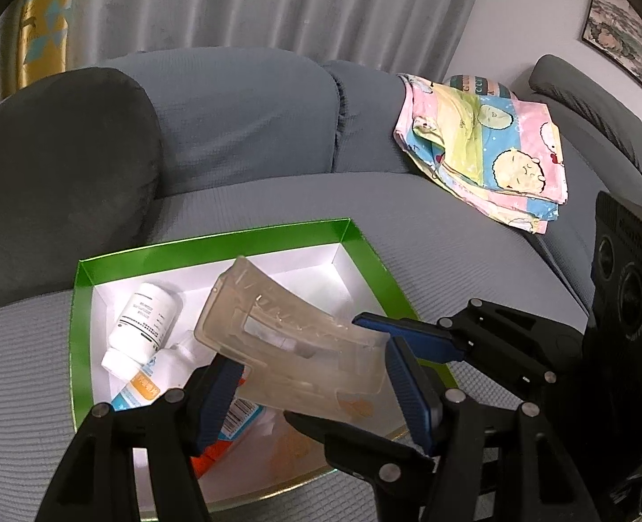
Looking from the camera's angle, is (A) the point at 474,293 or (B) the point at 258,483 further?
(A) the point at 474,293

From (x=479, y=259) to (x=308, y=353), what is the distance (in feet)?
1.48

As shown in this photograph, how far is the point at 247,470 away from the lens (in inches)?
6.05

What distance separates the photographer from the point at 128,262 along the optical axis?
0.19m

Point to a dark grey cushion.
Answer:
(50, 177)

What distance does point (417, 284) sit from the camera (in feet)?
1.13

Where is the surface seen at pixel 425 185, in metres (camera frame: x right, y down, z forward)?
(0.245, -0.178, 0.593)

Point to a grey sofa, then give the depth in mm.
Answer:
[246,128], 400 mm

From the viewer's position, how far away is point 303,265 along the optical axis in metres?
0.30

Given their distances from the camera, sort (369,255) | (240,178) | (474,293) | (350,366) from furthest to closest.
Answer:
(240,178)
(474,293)
(369,255)
(350,366)

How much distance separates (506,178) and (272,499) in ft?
2.72

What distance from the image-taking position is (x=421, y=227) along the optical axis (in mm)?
449

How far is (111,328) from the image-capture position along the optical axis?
0.629ft

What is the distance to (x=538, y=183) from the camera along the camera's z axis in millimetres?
556

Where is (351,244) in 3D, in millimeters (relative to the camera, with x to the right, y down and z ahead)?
(32, -18, 283)

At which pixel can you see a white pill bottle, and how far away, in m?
[146, 326], 0.178 m

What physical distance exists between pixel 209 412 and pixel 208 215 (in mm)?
313

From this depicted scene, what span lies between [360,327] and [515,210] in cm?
72.1

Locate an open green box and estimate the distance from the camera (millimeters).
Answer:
(211,244), 222 millimeters

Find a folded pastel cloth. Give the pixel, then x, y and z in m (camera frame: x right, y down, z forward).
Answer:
(486, 155), at (0.472, -0.306, 0.633)

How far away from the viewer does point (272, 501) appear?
0.14m

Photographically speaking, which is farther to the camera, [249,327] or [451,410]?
[249,327]
